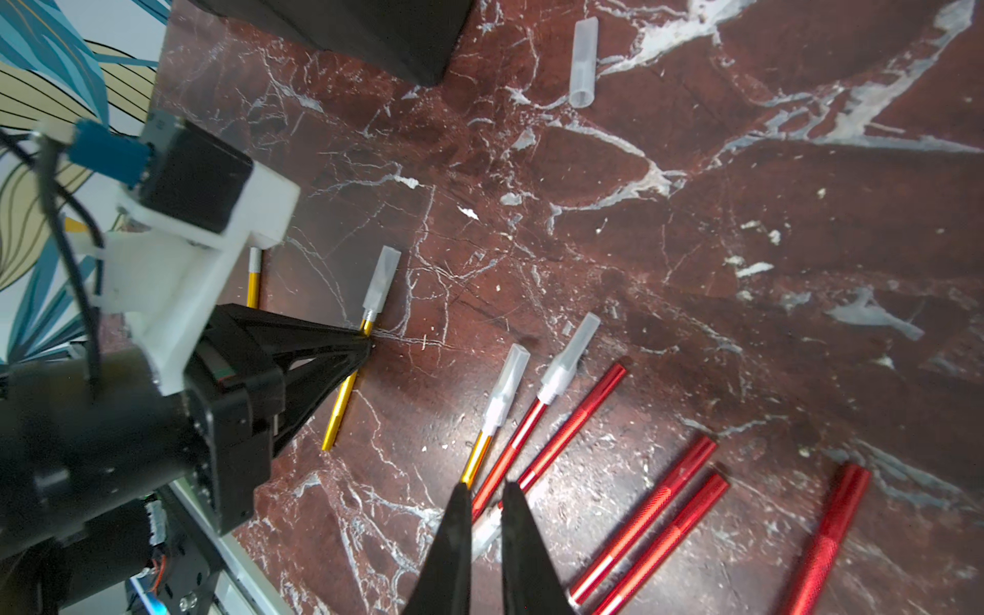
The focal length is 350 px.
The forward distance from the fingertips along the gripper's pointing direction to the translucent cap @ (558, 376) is 7 cm.
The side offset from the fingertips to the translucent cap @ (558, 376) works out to 4 cm right.
